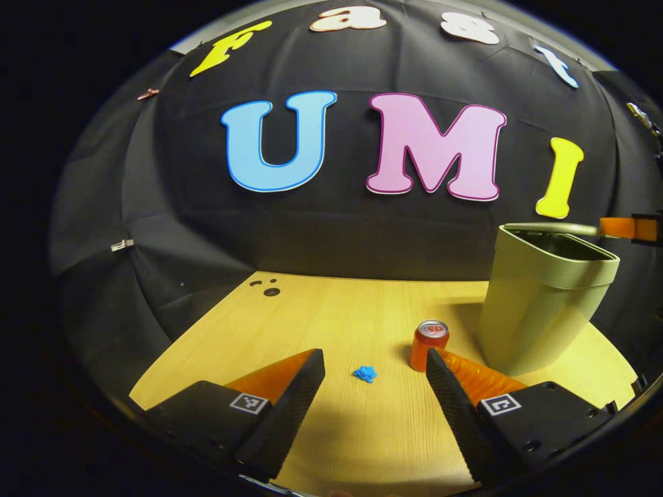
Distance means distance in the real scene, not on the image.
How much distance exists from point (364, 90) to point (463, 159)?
0.33m

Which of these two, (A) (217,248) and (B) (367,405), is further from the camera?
(A) (217,248)

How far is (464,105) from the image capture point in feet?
1.24

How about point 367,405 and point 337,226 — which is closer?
point 367,405

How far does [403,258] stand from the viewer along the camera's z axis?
0.62m

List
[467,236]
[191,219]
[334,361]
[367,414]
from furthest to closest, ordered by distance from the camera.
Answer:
[191,219] → [467,236] → [334,361] → [367,414]

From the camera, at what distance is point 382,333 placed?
0.46m

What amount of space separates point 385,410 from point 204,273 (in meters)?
0.75

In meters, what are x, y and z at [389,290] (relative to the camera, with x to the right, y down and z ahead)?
(0.175, 0.145, 0.645)

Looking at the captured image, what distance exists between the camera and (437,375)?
0.10 m

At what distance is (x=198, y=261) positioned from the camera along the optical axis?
2.333ft

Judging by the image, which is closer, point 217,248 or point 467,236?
point 467,236

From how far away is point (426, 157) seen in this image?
467mm

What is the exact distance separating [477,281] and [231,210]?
0.86m

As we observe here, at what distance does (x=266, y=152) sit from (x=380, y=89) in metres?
0.36

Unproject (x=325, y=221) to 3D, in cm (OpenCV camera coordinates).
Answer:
(-1.8, -8.4, 61.1)

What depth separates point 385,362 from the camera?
0.38 meters

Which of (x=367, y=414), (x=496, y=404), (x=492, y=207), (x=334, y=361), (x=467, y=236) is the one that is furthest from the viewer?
(x=467, y=236)

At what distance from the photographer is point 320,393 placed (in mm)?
316

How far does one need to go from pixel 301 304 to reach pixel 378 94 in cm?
67.2

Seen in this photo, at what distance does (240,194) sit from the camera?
0.61 metres

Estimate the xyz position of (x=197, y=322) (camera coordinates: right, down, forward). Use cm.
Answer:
(-39.2, 22.7, 51.3)

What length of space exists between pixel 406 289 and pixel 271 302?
1.351 feet
